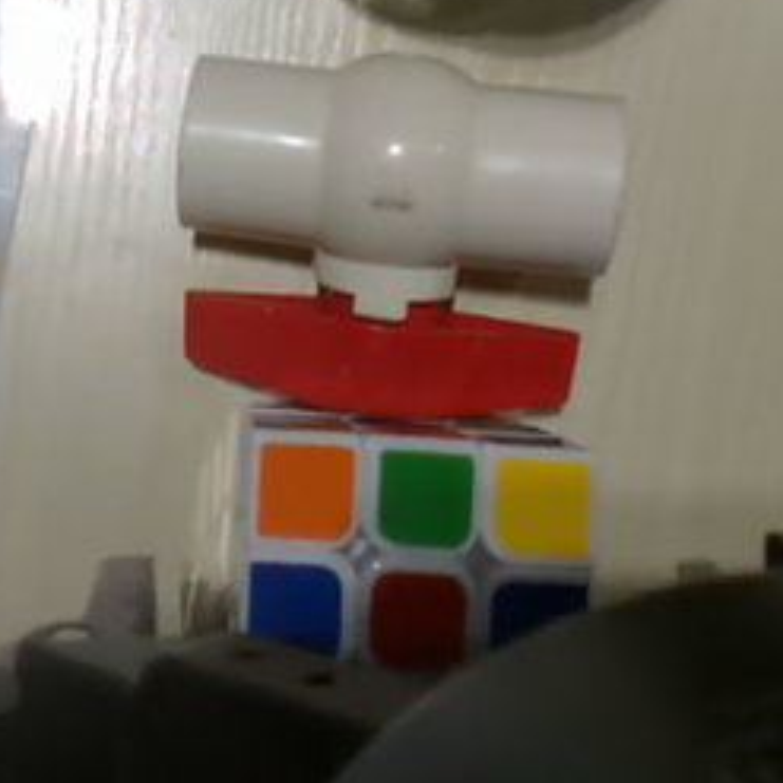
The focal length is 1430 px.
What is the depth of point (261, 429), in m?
0.228
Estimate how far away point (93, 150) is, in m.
0.282
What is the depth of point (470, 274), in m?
0.276
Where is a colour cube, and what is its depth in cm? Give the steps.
Position in the image: (420, 521)
Endpoints: (247, 535), (592, 551)
Size in the image = √((592 - 247)² + (551 - 535)²) = 345 px
Real size ≈ 5.4 cm
Distance = focal length · real size / size in the image = 1430 · 5.4 / 345 = 22.4 cm
